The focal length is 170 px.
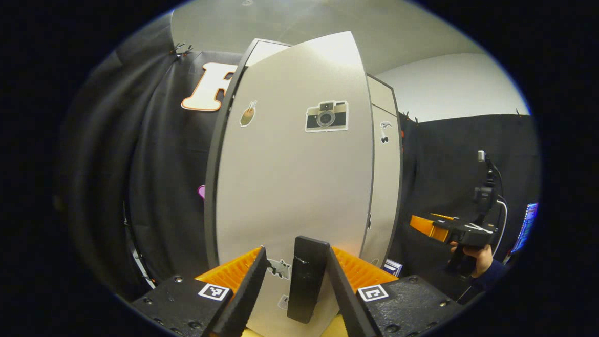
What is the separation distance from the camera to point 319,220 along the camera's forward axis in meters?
0.144

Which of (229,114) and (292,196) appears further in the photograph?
(229,114)

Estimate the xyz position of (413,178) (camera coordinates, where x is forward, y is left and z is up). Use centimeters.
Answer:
(106.5, -90.0, -7.5)

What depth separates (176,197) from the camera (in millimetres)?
499

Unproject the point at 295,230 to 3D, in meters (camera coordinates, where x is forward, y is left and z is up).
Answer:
(0.156, 0.004, -0.071)

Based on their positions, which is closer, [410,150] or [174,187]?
[174,187]

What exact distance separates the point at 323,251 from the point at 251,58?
1.387ft

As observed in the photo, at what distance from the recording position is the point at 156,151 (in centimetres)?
45.7

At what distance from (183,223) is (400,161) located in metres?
0.839

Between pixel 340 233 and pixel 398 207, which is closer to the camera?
pixel 340 233

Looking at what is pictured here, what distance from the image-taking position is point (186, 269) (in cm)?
49.6

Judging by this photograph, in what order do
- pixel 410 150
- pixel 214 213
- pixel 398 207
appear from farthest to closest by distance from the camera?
1. pixel 410 150
2. pixel 398 207
3. pixel 214 213

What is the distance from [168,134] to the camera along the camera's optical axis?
472 millimetres

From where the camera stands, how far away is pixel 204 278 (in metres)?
0.068

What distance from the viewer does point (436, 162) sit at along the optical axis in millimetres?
950

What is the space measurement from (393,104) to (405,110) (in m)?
1.305

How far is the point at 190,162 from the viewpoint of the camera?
0.517m

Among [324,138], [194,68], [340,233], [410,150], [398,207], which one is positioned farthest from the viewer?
[410,150]

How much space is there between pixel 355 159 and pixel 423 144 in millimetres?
1383

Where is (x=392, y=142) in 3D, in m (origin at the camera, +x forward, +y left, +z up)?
(0.431, -0.279, 0.093)

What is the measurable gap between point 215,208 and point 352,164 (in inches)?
8.98

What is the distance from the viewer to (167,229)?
0.477 m

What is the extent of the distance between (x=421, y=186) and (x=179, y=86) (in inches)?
63.52
